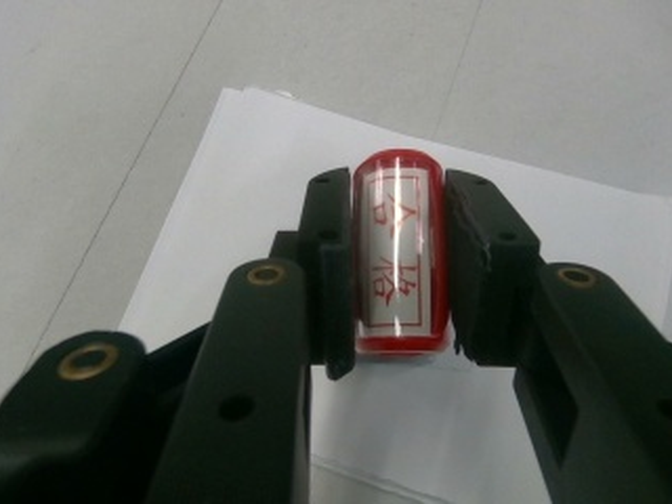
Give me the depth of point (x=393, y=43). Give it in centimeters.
16.7
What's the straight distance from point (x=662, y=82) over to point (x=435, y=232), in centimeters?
12.8
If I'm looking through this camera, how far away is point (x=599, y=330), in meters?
0.064
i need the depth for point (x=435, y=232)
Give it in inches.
4.1
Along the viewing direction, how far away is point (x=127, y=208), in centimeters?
15.3
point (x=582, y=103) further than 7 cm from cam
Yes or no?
yes
